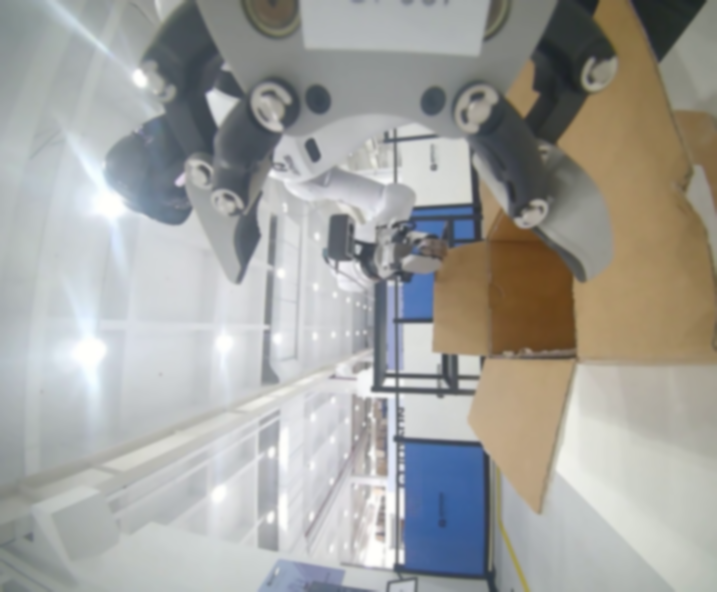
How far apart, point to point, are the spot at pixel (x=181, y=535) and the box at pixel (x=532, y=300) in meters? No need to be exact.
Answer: 4.7 m.
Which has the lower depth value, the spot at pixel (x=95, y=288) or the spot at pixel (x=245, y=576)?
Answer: The spot at pixel (x=245, y=576).
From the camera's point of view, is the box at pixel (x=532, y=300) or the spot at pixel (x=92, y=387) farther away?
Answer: The spot at pixel (x=92, y=387).
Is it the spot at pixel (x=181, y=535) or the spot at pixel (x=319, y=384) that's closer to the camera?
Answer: The spot at pixel (x=181, y=535).
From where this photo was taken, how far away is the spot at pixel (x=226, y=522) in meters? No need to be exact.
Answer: 4.3 m.
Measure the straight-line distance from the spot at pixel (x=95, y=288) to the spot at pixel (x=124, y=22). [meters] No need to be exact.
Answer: 3.3 m.
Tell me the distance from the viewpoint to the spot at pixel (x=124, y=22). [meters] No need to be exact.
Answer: 3.0 m.
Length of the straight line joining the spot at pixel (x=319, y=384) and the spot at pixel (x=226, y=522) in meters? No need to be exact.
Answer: 3.1 m.
